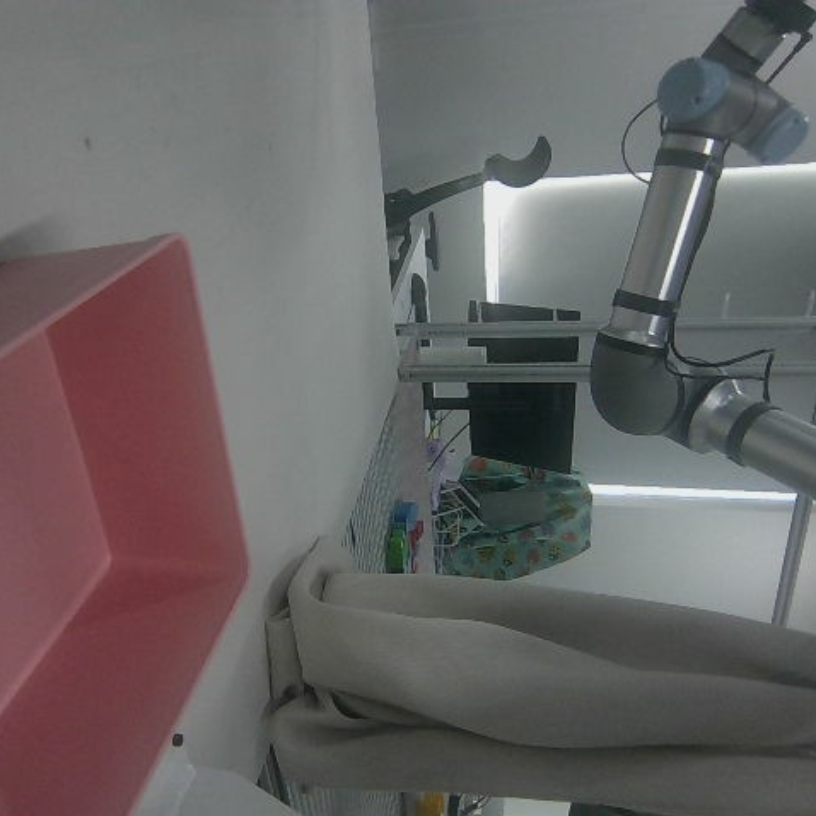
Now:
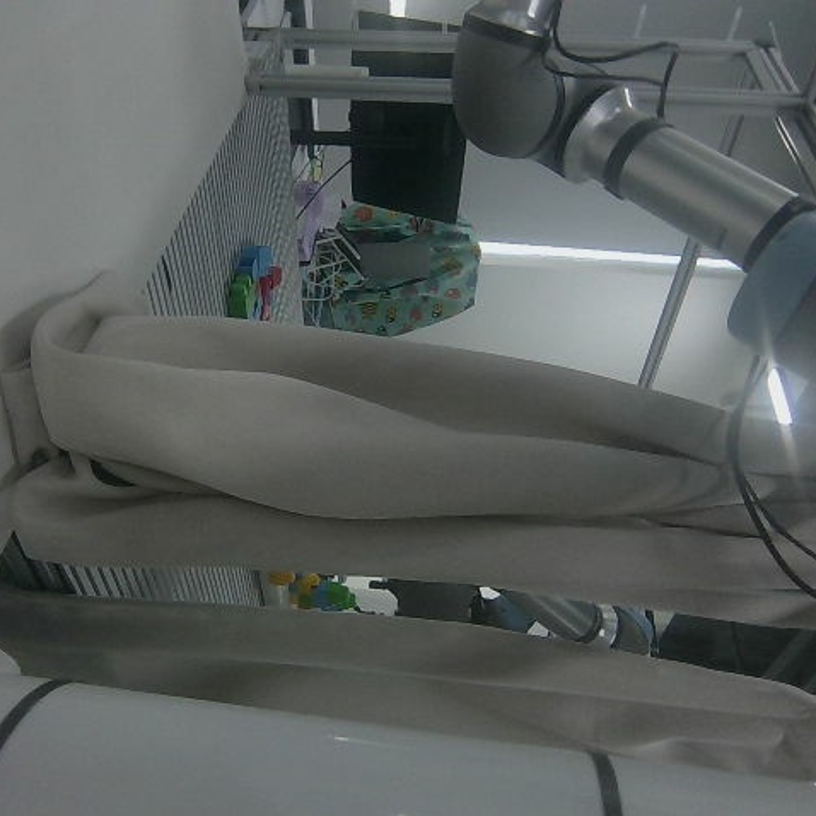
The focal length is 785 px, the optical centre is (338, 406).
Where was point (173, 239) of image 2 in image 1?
[356, 505]
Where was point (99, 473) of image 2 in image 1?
[340, 707]
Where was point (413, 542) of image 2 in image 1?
[611, 769]
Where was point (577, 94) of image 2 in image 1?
[695, 388]
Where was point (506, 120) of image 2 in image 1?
[637, 409]
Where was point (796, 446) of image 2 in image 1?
out of view
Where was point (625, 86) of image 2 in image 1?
[733, 379]
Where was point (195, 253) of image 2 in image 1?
[368, 514]
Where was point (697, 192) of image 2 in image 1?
[810, 463]
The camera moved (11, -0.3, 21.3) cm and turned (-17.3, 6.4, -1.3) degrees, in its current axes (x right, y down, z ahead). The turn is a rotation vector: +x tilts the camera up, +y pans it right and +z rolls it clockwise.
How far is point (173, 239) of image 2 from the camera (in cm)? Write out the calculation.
In image 1: (356, 505)
Lens distortion: small
Corrected for the turn = (356, 505) rotated by (17.3, -6.4, 1.3) degrees = (268, 265)
Shift in x = 268 - 173 = 95 px
Pixels from centre = 268 - 338 = -70 px
Depth = (focal length * move right - pixels from centre * move ahead) / shift = (785 * 11 - (-70) * 21.3) / 95 = (8635 - (-1491)) / 95 = 10126 / 95 = 106.6 cm
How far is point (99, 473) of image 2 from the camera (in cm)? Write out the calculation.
In image 1: (340, 707)
Lens distortion: small
Corrected for the turn = (340, 707) rotated by (17.3, -6.4, 1.3) degrees = (250, 456)
Shift in x = 250 - 99 = 151 px
Pixels from centre = 250 - 338 = -88 px
Depth = (focal length * move right - pixels from centre * move ahead) / shift = (785 * 11 - (-88) * 21.3) / 151 = (8635 - (-1874.4)) / 151 = 10509.4 / 151 = 69.6 cm
